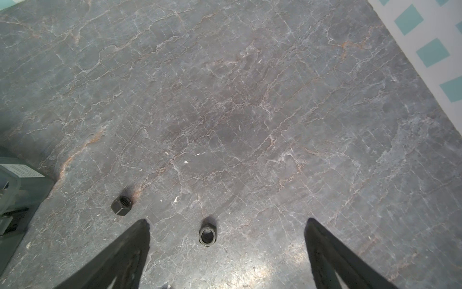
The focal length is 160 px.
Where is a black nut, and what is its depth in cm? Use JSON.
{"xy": [121, 206], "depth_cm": 19.5}
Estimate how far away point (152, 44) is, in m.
0.256
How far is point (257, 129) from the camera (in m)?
0.225
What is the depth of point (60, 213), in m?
0.218
